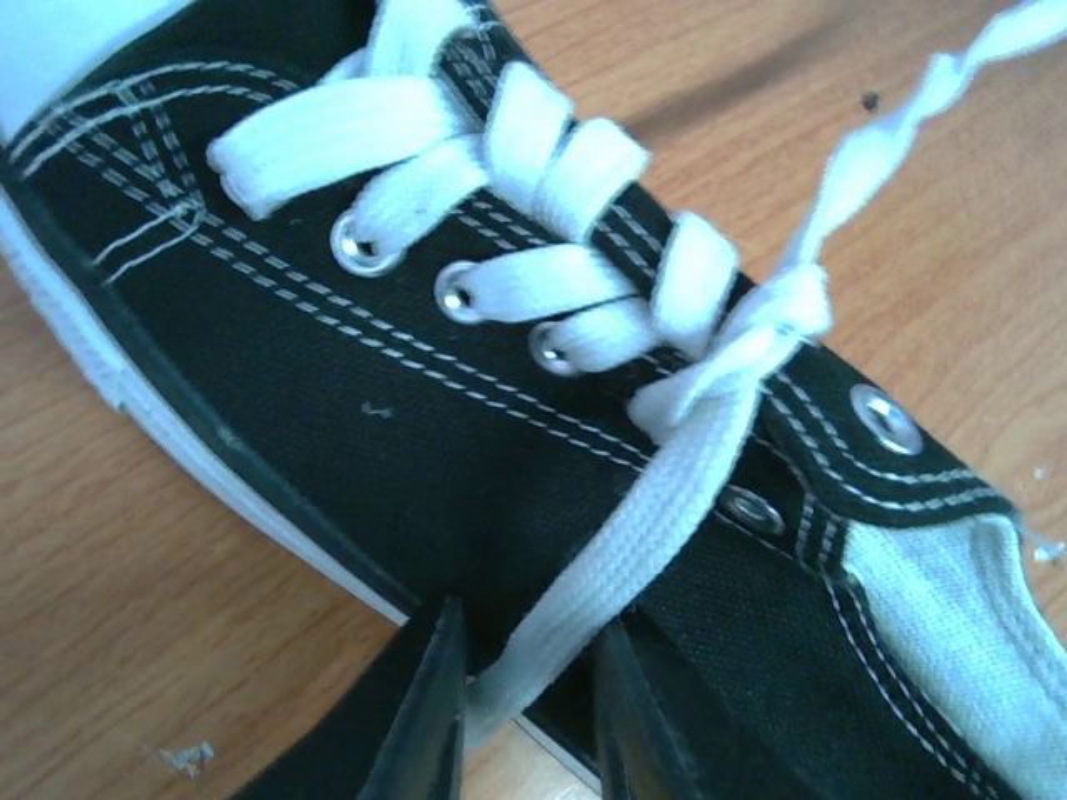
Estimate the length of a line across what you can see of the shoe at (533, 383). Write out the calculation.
Real span ~ 9.6 cm
Endpoints: (533, 64), (533, 725)
Span in pixels = 725 - 64 = 661 px
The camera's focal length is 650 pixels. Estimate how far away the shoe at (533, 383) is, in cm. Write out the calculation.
Distance = focal length * real span / span in pixels = 650 * 9.6 / 661 = 9.4 cm
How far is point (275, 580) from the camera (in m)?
0.115
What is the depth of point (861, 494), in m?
0.072
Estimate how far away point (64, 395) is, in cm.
11.2
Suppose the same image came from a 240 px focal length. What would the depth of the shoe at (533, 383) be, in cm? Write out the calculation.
Distance = focal length * real span / span in pixels = 240 * 9.6 / 661 = 3.5 cm
